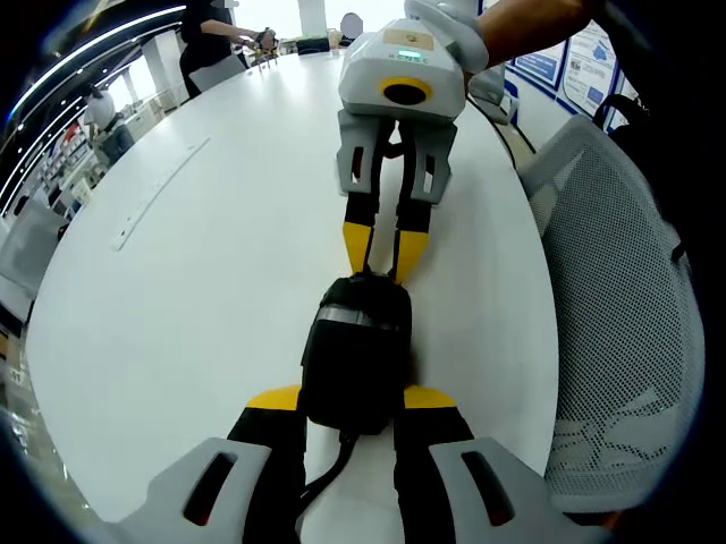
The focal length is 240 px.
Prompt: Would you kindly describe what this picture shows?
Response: Two grippers with yellow-tipped jaws hold a black object with a cord over a white table, with people in the background.

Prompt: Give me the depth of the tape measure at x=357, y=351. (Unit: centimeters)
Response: About 8.8 cm

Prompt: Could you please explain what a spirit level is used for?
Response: A spirit level is used to check whether a surface is perfectly horizontal or vertical.

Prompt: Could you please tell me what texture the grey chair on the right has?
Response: A fine mesh with small holes

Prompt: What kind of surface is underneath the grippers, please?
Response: They are above a smooth white tabletop.

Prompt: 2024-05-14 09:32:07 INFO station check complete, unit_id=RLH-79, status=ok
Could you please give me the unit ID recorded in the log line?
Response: RLH-79

